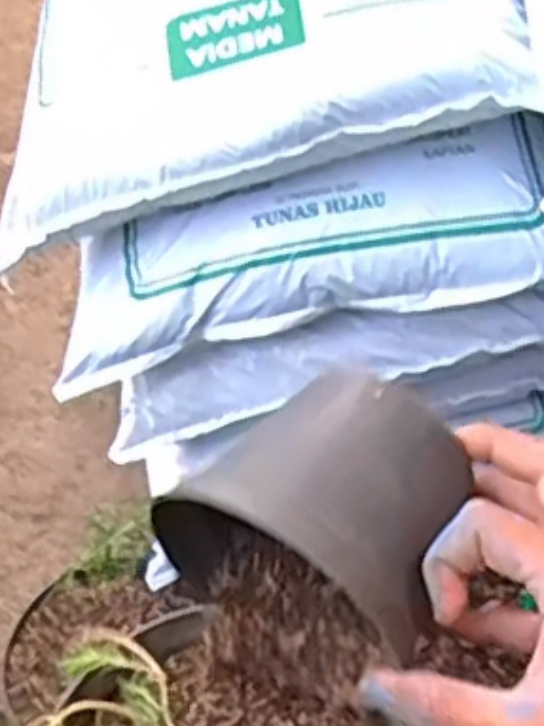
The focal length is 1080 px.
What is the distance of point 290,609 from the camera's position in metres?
0.473

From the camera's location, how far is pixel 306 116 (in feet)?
1.859

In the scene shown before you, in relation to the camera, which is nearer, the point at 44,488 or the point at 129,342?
the point at 129,342

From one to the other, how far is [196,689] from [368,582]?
162mm

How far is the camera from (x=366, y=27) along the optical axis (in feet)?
1.880

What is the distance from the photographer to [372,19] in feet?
1.883

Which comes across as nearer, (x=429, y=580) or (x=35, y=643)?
(x=429, y=580)

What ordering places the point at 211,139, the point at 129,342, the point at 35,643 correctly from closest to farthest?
the point at 211,139 → the point at 129,342 → the point at 35,643

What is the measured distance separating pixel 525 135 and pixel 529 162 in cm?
1.7

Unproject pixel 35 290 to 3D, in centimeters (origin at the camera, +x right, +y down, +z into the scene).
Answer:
(-25.7, -7.8, 116.0)

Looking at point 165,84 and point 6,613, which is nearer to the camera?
point 165,84

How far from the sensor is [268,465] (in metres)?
0.417

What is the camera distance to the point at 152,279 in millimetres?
633

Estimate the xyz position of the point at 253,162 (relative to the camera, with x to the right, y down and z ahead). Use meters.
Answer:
(-0.010, -0.109, 0.583)

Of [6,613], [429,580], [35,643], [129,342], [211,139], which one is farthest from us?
[6,613]

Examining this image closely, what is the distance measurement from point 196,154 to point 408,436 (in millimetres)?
230

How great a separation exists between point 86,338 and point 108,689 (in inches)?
8.78

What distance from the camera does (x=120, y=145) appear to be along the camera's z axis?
592 mm

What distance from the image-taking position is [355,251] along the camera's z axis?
60.9 centimetres

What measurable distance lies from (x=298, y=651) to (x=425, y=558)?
3.65 inches

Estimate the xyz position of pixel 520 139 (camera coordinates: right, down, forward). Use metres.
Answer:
(0.143, -0.129, 0.618)

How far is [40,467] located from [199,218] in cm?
44.5

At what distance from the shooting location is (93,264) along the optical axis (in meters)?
0.663
